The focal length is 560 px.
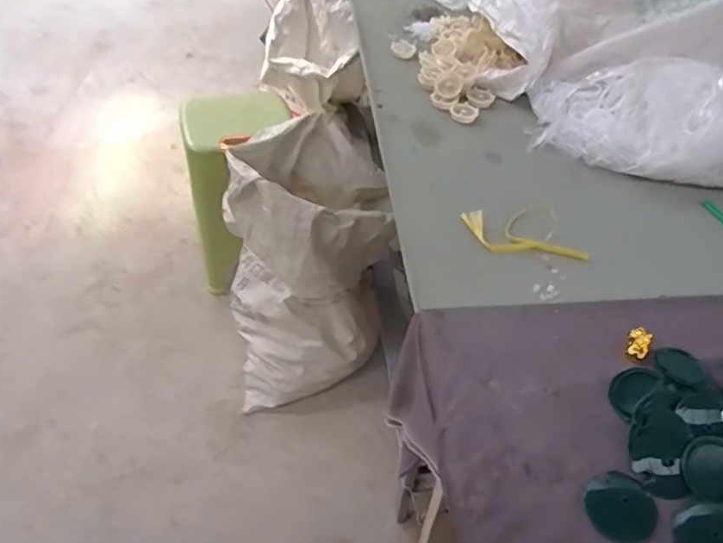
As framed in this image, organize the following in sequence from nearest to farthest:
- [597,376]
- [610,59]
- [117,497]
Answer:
[597,376] < [610,59] < [117,497]

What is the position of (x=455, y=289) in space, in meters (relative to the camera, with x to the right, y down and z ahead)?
(0.131, 0.025, 0.759)

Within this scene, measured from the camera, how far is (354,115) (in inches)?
74.68

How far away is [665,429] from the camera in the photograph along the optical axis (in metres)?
0.576

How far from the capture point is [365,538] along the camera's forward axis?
3.584 ft

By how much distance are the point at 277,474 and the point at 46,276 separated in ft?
3.028

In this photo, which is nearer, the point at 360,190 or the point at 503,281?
the point at 503,281

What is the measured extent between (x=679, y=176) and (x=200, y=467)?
1.127 metres

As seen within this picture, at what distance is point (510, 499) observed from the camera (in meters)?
0.544

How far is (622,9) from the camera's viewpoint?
1.193 meters

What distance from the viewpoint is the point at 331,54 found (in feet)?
5.724

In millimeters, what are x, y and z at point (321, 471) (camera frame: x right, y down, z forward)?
(-84, 438, 1203)

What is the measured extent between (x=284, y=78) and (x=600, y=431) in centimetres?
150.2

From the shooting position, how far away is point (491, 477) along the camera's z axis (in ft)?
1.841

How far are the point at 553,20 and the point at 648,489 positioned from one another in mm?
910

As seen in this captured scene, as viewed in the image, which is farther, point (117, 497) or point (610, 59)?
point (117, 497)

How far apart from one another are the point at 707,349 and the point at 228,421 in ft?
3.293

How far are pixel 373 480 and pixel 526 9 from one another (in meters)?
1.011

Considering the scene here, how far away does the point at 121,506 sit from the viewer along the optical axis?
1.193 meters

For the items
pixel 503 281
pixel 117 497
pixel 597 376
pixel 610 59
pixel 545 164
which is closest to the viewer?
pixel 597 376

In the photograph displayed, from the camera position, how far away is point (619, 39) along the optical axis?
3.552 ft

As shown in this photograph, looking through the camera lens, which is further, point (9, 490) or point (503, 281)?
point (9, 490)

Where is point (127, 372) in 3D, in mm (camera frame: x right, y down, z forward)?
(-576, 255, 1423)
